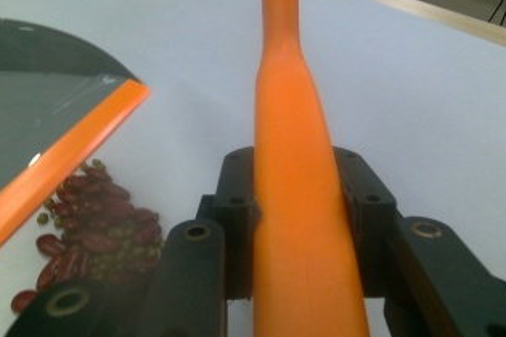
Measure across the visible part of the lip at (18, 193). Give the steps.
True size ≈ 1.7 cm
Opposite edges: (8, 183), (35, 209)
Apparent size = √((35 − 8)² + (209 − 183)²) = 37 px
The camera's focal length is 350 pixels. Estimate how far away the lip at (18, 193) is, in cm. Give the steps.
Depth = focal length × true size ÷ apparent size = 350 × 1.7 ÷ 37 = 16.1 cm
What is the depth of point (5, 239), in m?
0.152
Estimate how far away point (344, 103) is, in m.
0.233
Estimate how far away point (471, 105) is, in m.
0.235
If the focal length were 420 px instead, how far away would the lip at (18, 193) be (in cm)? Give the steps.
Depth = focal length × true size ÷ apparent size = 420 × 1.7 ÷ 37 = 19.3 cm
